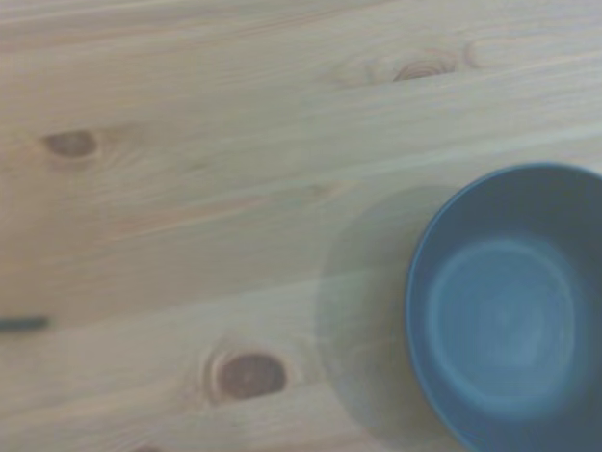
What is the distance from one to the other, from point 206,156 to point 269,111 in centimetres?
4.0

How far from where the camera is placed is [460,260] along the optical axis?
28.9 cm

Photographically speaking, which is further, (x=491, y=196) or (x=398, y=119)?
(x=398, y=119)

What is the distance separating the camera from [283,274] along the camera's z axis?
28.4 centimetres

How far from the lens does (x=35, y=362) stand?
0.869 ft

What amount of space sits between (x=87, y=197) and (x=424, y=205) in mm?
164

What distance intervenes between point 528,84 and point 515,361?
14.4 centimetres

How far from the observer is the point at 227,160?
29.4cm

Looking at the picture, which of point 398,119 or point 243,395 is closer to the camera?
point 243,395

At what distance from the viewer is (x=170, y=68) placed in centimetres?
30.3

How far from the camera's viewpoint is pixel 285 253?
28.6 centimetres

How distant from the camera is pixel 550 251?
29.0 cm

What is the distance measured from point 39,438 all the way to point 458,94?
25.8 cm

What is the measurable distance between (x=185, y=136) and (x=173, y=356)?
0.351ft

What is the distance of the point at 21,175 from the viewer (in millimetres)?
284

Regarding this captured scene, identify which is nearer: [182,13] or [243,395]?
[243,395]

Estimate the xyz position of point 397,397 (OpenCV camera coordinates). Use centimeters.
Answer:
(4.5, 8.0, 27.7)

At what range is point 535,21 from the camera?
0.324 m

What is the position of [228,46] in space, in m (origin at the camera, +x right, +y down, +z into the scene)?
(-0.037, -0.092, 0.306)

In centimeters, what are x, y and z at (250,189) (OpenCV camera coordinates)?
(-2.5, -1.8, 29.2)

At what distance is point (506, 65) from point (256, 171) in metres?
0.145
